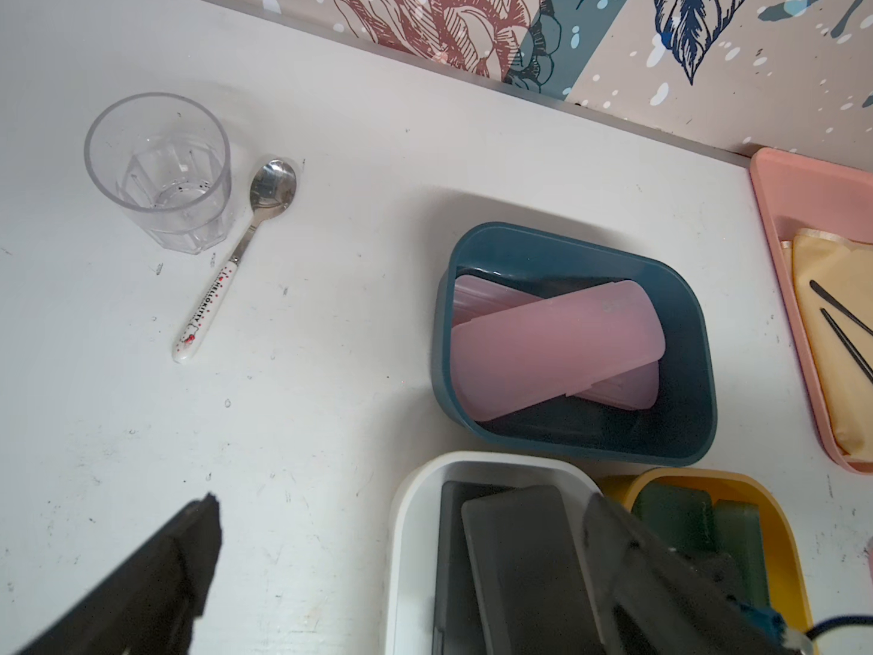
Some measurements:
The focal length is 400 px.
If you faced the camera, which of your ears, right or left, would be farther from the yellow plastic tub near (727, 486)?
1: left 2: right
2: right
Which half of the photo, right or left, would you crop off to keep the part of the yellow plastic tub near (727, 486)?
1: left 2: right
1: left
